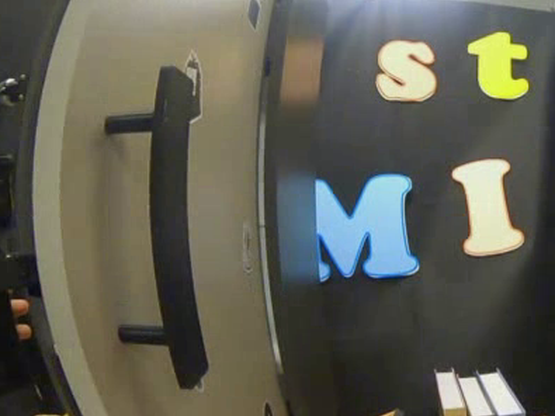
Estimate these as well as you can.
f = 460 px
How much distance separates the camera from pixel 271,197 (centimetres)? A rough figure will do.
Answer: ~48 cm
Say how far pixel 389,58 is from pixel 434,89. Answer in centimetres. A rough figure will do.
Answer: ~17 cm
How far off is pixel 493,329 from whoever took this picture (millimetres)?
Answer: ~956 mm
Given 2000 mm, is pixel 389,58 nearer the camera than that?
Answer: Yep
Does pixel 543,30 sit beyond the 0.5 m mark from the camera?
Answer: Yep
